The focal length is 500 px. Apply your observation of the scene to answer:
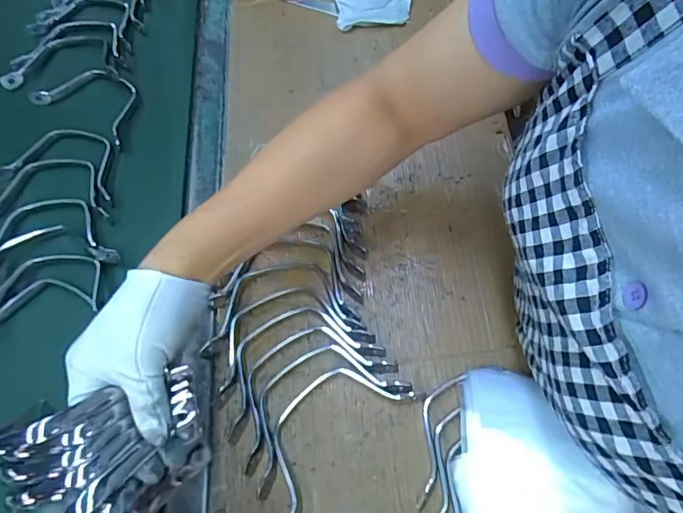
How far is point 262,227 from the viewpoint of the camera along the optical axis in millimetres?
382

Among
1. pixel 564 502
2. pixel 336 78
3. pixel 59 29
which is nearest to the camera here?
pixel 564 502

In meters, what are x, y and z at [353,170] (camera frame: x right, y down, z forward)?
(0.010, -0.069, 0.392)

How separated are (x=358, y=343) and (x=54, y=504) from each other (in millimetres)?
232

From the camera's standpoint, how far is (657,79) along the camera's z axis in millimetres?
184

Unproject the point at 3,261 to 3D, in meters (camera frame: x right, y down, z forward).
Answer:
(-0.334, 0.003, 0.530)

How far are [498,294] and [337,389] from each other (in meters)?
0.17

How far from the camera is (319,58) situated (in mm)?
585

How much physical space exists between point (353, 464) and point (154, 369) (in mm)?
181

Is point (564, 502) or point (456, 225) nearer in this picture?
point (564, 502)

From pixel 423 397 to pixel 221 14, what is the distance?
1.741 ft

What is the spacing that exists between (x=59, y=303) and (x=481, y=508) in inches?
16.16

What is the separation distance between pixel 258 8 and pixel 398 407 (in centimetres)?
51.6

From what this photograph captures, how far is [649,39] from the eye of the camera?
0.20 meters

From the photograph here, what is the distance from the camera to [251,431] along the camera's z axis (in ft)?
1.45

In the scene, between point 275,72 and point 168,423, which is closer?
point 168,423

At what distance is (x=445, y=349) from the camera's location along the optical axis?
451mm

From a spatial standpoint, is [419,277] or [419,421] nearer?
[419,421]

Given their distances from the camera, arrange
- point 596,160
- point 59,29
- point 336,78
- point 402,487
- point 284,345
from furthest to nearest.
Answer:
1. point 59,29
2. point 336,78
3. point 284,345
4. point 402,487
5. point 596,160

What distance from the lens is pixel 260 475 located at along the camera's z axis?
0.43 meters

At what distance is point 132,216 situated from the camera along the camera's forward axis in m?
0.55

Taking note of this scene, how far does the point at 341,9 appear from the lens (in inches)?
23.69

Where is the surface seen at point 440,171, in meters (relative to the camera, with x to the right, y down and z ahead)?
(0.106, -0.091, 0.520)
